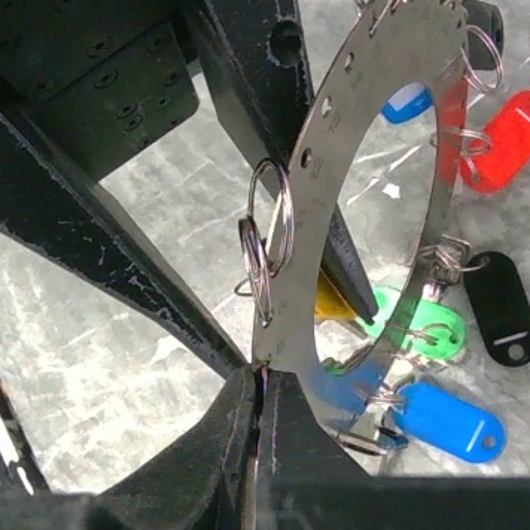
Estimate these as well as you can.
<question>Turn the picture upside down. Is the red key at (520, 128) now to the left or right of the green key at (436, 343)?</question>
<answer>left</answer>
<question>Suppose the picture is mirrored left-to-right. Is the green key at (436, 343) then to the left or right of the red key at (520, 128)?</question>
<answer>right</answer>
